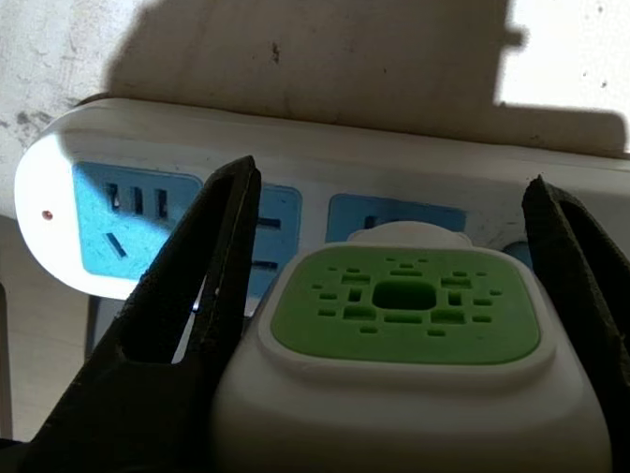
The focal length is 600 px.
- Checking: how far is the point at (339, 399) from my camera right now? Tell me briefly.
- 7.3 cm, roughly.
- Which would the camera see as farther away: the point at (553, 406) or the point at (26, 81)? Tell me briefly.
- Farther: the point at (26, 81)
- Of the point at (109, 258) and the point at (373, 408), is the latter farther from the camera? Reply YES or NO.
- NO
